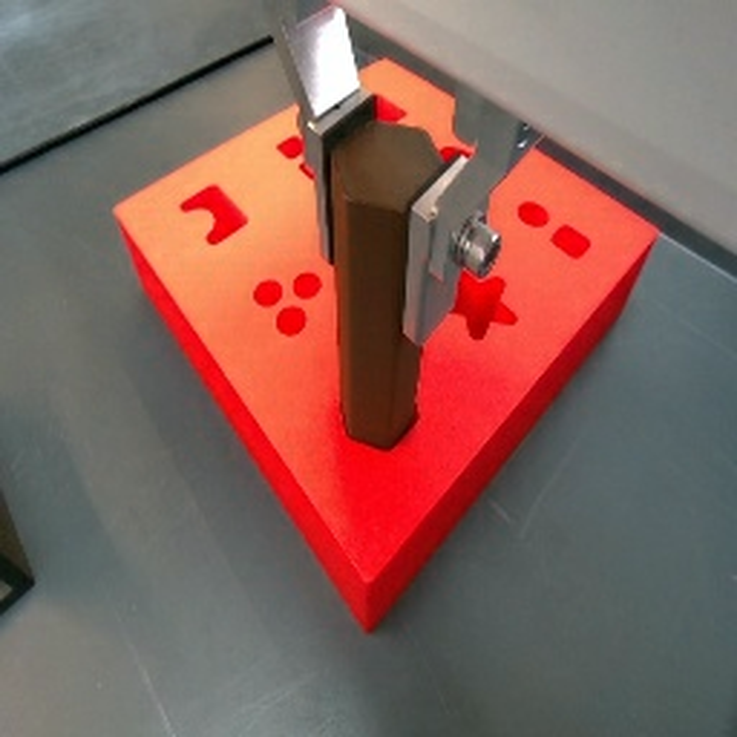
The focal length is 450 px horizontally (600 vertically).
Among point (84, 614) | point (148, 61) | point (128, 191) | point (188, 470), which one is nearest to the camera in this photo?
point (84, 614)

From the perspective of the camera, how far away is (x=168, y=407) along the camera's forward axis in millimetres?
258

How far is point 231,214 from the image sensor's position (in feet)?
0.906

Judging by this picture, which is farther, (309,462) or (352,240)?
(309,462)

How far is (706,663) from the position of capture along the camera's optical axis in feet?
0.625

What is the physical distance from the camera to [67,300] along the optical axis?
11.81 inches

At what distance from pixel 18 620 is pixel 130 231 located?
156 millimetres

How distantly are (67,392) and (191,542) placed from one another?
0.114 metres

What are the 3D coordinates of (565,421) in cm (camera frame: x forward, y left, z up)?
(25.0, -11.5, -2.2)

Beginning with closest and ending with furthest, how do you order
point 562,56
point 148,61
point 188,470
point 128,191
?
1. point 562,56
2. point 188,470
3. point 128,191
4. point 148,61

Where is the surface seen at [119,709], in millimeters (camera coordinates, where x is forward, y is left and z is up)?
(184, 100, -106)

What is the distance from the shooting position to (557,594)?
205 millimetres

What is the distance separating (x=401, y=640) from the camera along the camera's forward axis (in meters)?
0.197

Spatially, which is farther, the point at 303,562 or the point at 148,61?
the point at 148,61

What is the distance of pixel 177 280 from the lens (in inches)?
9.27

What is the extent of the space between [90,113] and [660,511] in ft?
1.608

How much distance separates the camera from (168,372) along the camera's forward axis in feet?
0.885

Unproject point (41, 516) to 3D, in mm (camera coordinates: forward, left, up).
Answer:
(226, 162, -57)

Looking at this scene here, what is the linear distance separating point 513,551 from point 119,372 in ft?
0.771

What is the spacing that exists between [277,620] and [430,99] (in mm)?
271

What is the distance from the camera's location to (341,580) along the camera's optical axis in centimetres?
19.1

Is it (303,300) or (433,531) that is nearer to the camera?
(433,531)

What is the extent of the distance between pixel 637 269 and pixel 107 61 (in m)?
0.456
